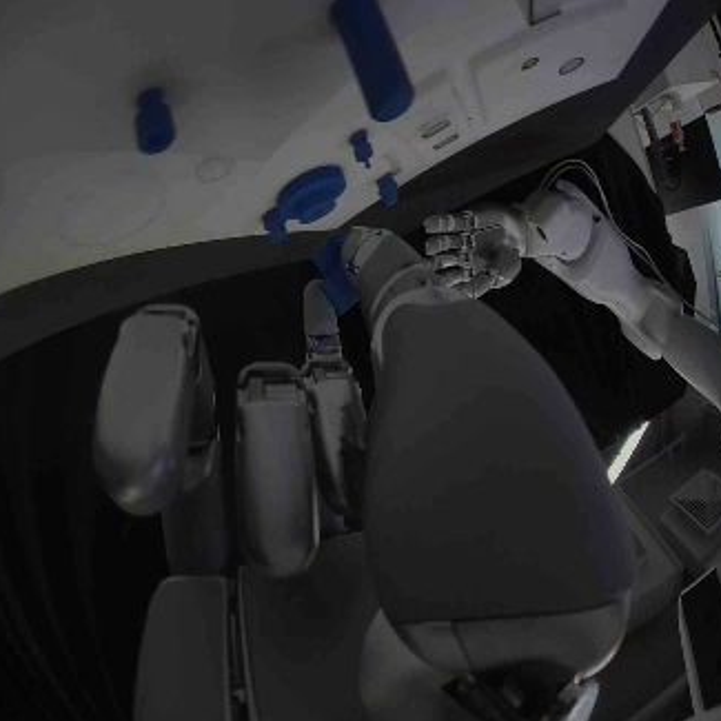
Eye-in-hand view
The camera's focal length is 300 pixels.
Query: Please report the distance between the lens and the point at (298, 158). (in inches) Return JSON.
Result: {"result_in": 7.6}
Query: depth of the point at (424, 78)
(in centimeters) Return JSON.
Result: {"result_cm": 15.5}
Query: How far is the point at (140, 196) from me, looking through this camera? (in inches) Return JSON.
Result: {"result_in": 5.3}
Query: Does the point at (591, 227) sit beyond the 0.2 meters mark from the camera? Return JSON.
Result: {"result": true}
